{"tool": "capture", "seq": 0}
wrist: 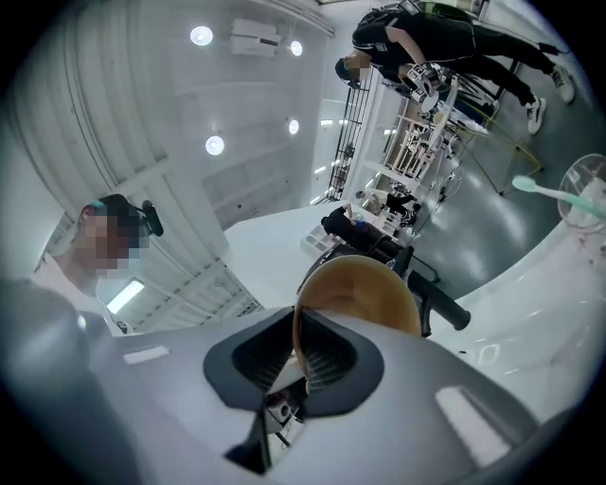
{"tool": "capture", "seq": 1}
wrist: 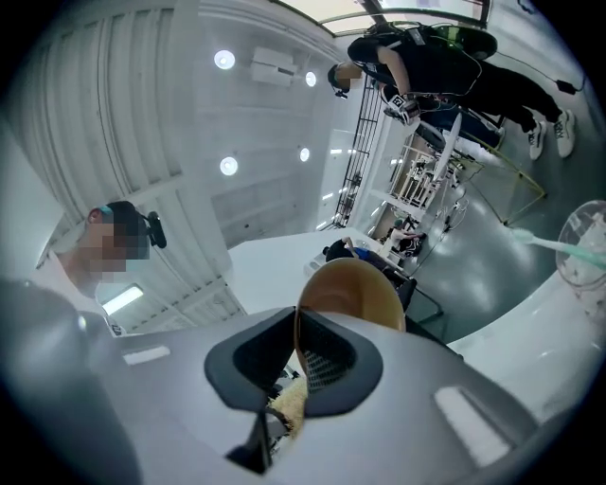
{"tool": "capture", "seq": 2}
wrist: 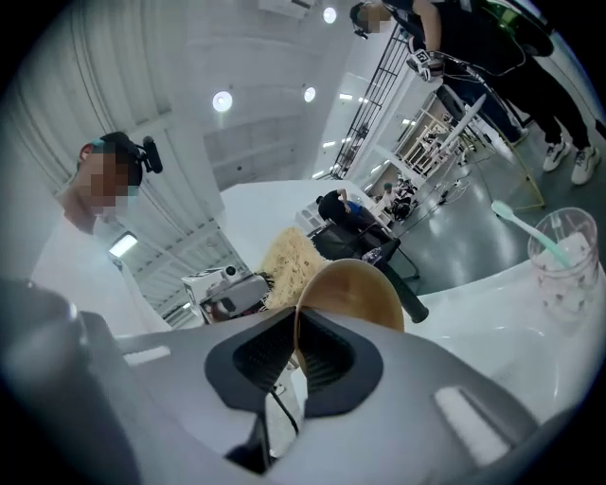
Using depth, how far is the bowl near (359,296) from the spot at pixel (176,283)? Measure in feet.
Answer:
It comes to 15.8 feet.
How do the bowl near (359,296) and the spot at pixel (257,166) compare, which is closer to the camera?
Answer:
The bowl near (359,296) is nearer the lens.
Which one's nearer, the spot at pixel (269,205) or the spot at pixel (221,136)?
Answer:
The spot at pixel (269,205), by the look of it.
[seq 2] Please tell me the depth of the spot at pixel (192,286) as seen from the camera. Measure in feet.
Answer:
0.6 feet or so.
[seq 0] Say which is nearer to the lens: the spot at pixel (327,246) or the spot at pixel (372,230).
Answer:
The nearer one is the spot at pixel (372,230).
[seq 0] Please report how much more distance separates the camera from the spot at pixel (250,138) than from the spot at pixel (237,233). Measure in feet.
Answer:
By about 4.1 feet.
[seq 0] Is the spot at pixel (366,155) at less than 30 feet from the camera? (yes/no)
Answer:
yes
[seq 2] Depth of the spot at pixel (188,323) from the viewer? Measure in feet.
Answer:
That's 12.7 feet.
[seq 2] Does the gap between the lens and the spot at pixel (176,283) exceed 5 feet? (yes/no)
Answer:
yes
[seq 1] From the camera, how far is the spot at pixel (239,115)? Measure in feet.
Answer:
Approximately 12.0 feet.
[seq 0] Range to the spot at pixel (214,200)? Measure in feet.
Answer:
I'd estimate 16.7 feet.
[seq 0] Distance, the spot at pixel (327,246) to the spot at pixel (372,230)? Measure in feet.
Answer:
roughly 3.8 feet
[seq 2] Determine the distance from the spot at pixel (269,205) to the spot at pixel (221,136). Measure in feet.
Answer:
That's roughly 11.4 feet.
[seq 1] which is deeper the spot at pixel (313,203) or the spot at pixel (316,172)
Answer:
That's the spot at pixel (313,203).
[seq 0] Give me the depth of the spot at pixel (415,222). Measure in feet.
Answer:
9.0 feet from the camera.
